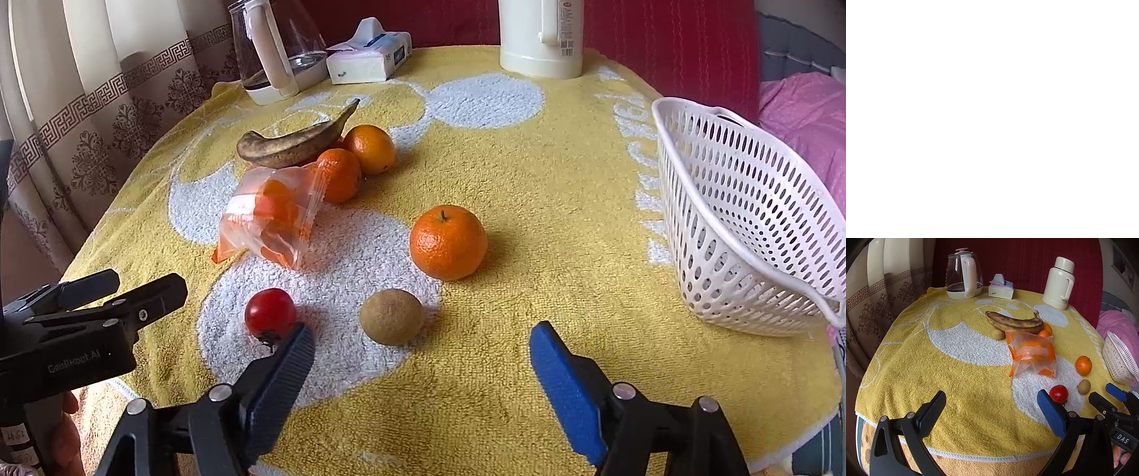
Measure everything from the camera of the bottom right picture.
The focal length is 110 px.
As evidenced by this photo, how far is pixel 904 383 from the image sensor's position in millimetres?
138

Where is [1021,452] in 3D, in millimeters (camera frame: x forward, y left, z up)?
(94, -35, -109)

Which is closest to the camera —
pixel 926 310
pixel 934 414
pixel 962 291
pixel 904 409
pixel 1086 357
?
pixel 934 414

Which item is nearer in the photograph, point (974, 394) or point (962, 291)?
point (974, 394)

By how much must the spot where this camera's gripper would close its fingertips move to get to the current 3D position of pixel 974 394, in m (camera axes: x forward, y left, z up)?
(0.013, 0.022, -0.013)

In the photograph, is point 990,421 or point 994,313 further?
point 994,313

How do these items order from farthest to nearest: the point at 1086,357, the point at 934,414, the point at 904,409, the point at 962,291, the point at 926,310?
the point at 962,291 > the point at 926,310 > the point at 1086,357 > the point at 904,409 > the point at 934,414

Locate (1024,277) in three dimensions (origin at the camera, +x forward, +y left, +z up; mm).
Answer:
(716, -274, 666)

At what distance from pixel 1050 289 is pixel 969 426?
531 millimetres

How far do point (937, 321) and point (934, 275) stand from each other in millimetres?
897

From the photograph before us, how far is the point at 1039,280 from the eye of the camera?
71.1 cm

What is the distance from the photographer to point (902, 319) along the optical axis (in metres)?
0.253

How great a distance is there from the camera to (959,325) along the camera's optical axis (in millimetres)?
249

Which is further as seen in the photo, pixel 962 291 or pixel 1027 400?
pixel 962 291

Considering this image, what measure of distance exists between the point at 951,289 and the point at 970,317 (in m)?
0.193

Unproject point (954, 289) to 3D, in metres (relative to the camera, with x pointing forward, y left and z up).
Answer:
(0.342, 0.138, 0.257)

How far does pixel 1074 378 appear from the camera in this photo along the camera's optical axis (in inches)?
6.67

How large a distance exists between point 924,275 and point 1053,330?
3.000 ft

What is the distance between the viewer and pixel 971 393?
0.146m

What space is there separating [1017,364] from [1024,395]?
4.6 cm

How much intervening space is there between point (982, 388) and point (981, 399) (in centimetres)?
1.9

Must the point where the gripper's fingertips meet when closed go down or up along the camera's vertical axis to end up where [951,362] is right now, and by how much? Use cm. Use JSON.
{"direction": "up", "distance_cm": 2.9}

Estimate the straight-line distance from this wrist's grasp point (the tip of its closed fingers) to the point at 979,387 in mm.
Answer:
29

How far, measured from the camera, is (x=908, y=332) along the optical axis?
227 millimetres

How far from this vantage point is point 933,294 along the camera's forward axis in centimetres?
35.9

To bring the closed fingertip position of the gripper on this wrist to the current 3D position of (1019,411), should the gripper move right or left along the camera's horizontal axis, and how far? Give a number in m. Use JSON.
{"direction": "right", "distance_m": 0.037}

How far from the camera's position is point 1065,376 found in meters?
0.172
